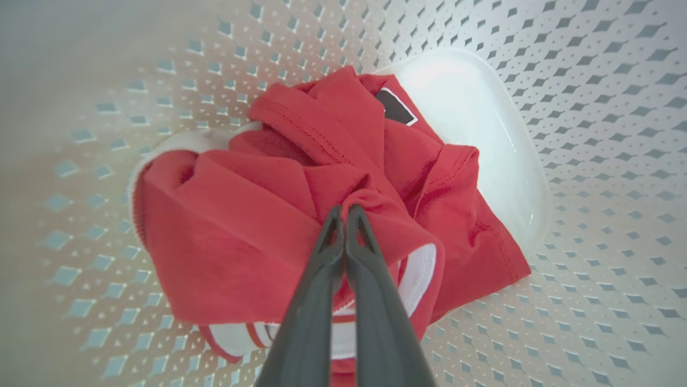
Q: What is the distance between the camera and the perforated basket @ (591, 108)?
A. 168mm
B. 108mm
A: A. 168mm
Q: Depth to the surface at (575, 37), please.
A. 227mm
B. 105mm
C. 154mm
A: C. 154mm
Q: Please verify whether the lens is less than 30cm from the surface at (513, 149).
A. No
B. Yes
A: B. Yes
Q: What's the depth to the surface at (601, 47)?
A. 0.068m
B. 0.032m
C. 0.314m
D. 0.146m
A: D. 0.146m
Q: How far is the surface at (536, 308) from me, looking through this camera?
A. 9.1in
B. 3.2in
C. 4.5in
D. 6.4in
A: D. 6.4in
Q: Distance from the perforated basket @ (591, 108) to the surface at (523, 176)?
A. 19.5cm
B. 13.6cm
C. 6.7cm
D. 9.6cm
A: C. 6.7cm
